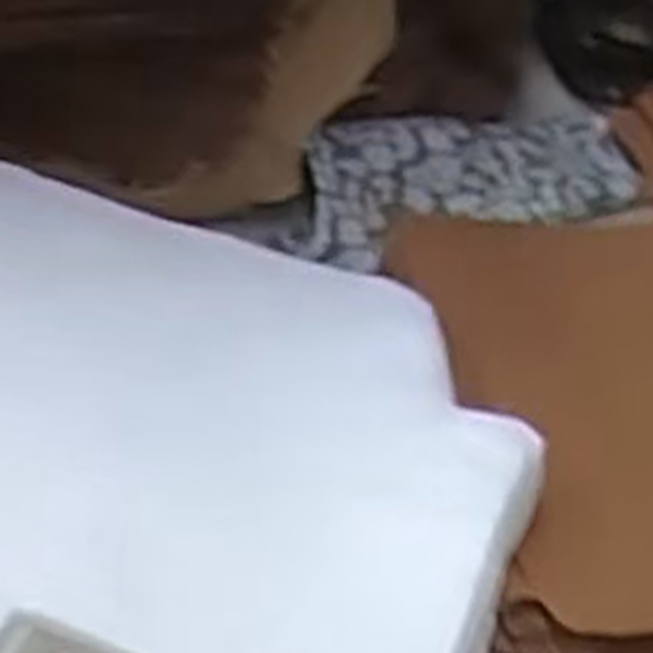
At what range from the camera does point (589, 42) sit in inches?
24.55

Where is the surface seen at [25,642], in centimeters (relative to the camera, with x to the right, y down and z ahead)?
(-7.9, 8.3, 38.1)

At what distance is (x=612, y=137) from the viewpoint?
0.610 m

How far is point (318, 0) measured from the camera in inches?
20.50

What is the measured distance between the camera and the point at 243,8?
1.710ft

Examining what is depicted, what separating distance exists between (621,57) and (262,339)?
0.815 ft

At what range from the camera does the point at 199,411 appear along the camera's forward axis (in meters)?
0.443

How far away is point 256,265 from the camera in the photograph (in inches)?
20.19

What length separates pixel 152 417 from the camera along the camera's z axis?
43.9cm

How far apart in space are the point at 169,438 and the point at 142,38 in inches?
6.27

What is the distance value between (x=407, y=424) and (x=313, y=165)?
0.438 feet

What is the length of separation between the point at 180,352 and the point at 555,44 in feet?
0.826

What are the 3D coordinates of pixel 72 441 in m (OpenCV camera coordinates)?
(-0.074, 0.034, 0.428)

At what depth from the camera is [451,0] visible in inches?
22.28

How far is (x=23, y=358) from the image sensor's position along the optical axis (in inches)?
17.97

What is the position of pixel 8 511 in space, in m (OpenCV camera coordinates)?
(-0.088, 0.052, 0.406)
